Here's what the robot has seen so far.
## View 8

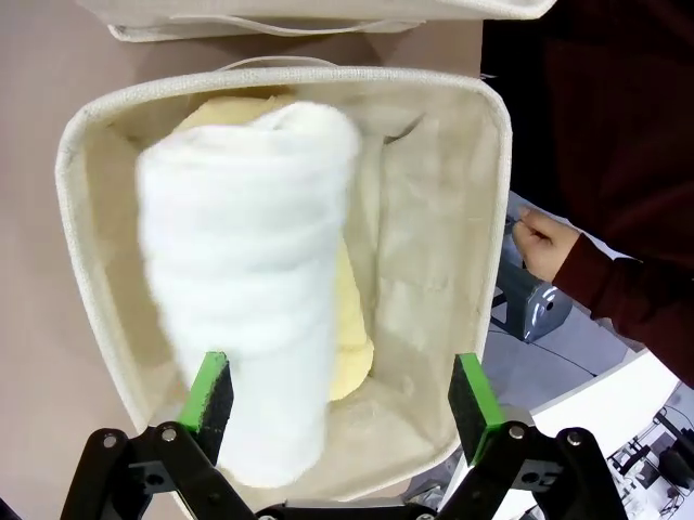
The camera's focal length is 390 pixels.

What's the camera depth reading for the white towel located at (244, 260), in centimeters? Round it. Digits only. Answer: 15
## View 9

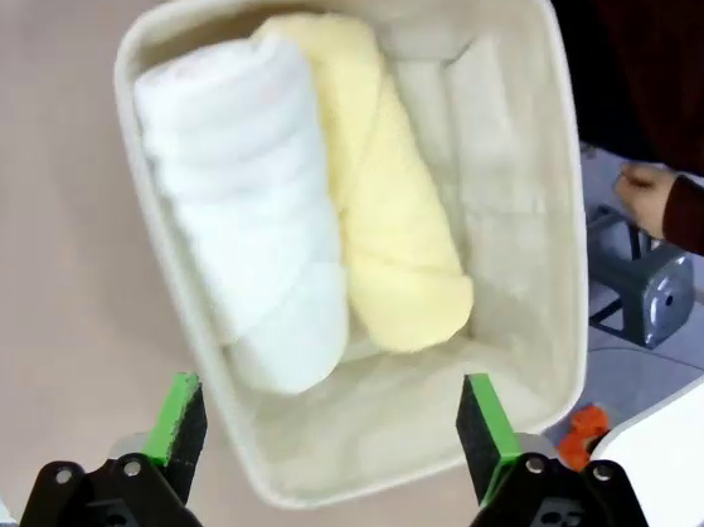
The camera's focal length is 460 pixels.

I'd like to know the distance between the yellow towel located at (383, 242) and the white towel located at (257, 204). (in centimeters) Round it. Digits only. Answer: 9
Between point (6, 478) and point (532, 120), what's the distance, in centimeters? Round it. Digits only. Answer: 55
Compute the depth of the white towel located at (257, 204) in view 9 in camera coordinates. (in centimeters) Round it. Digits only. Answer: 20
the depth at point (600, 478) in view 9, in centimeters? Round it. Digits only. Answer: 8
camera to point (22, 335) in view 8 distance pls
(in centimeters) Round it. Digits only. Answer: 24
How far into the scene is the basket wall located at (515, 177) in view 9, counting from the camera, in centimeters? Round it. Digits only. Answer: 30
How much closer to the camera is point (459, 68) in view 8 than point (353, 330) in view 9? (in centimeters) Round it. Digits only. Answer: 7
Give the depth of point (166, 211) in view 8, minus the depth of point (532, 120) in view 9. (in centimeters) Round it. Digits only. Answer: -13
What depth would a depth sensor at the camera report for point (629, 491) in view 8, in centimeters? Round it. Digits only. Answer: 237
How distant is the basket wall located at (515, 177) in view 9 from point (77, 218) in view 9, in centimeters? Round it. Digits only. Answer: 31
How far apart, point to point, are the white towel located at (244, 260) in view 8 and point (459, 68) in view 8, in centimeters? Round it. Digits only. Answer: 25
